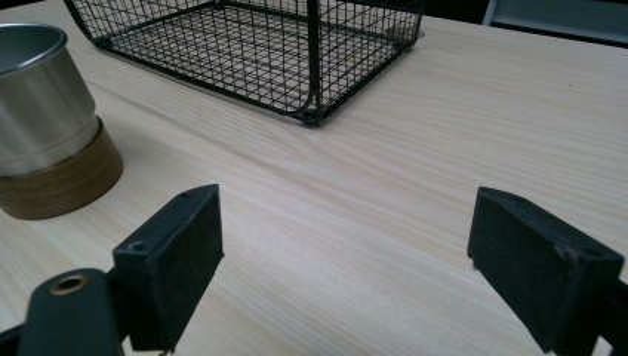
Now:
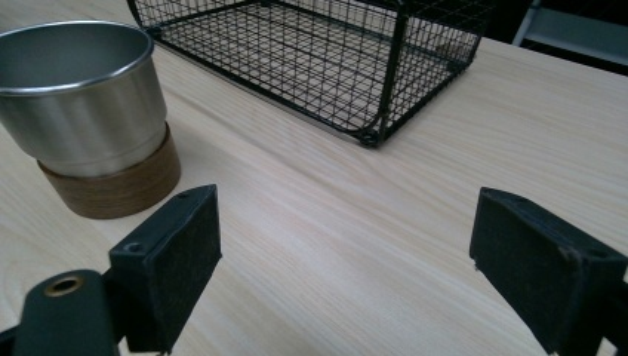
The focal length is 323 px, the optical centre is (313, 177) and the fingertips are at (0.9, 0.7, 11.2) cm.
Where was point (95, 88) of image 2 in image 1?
[2, 79]
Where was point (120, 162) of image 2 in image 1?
[49, 157]
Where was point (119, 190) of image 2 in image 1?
[50, 187]
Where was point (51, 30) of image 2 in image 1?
out of view
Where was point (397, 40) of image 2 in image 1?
[312, 15]
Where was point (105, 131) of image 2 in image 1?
[25, 124]
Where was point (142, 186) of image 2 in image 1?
[77, 181]
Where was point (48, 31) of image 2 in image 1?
out of view
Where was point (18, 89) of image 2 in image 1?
out of view
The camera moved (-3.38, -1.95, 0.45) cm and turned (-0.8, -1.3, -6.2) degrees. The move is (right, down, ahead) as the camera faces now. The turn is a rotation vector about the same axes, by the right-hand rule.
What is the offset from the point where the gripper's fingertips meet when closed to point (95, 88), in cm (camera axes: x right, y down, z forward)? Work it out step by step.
Match in image 1: (2, 79)
Lens distortion: small
With the camera's turn undone = (2, 79) rotated by (0.8, 1.3, 6.2) degrees = (27, 44)
Parallax in x = 27 - 95 = -68 px
Pixels from centre = 27 - 313 = -286 px
Depth = (focal length · move right - pixels from centre · move ahead) / parallax = (323 · (-3.38) - (-286) · 0.45) / (-68) = (-1091.74 - (-128.7)) / (-68) = -963.04 / (-68) = 14.2 cm
Right of the camera = (x - centre x) · depth / focal length = (95 - 313) · 14.2 / 323 = -9.6 cm
Down from the camera = (y - centre y) · depth / focal length = (88 - 177) · 14.2 / 323 = -3.9 cm
From the fingertips = (right, down, depth) - fingertips = (-9.6, -3.9, 14.2) - (0.9, 0.7, 11.2) = (-10.5, -4.6, 3.0) cm
Would closing now pinch that exact spot? no
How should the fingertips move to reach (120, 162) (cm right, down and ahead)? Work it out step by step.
Match in image 1: (49, 157)
Lens distortion: small
With the camera's turn undone = (49, 157) rotated by (0.8, 1.3, 6.2) degrees = (64, 125)
Parallax in x = 64 - 120 = -56 px
Pixels from centre = 64 - 313 = -249 px
Depth = (focal length · move right - pixels from centre · move ahead) / parallax = (323 · (-3.38) - (-249) · 0.45) / (-56) = (-1091.74 - (-112.05)) / (-56) = -979.69 / (-56) = 17.5 cm
Right of the camera = (x - centre x) · depth / focal length = (120 - 313) · 17.5 / 323 = -10.5 cm
Down from the camera = (y - centre y) · depth / focal length = (162 - 177) · 17.5 / 323 = -0.8 cm
From the fingertips = (right, down, depth) - fingertips = (-10.5, -0.8, 17.5) - (0.9, 0.7, 11.2) = (-11.4, -1.5, 6.3) cm
Would closing now pinch that exact spot? no
